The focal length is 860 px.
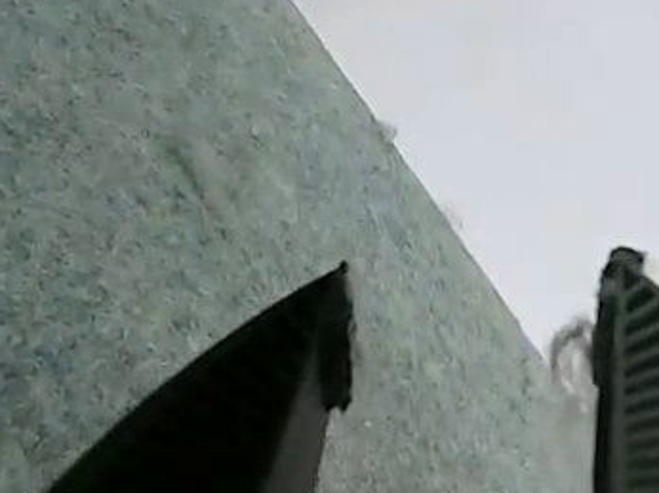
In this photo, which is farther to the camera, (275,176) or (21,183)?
(275,176)

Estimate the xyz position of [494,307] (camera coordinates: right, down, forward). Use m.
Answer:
(0.092, 0.034, 0.479)

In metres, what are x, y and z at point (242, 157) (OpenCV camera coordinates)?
(-0.035, -0.037, 0.352)

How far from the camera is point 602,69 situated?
1.388ft

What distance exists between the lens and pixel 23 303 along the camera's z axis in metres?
0.24

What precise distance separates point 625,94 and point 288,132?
17.5 cm

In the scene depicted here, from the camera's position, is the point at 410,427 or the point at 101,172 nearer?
the point at 101,172

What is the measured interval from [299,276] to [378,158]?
0.406 feet

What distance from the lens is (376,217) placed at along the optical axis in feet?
1.37

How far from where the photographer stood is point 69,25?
0.30 m

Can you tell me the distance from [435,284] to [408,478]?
12.1 centimetres

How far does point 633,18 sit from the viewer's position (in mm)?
408

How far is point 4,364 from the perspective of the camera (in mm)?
226

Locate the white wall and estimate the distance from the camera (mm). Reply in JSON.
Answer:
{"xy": [585, 0], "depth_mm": 412}

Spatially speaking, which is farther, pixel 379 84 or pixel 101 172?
pixel 379 84

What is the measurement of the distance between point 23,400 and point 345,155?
9.01 inches

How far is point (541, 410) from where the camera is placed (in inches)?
18.41

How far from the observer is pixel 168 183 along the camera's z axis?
30.8cm
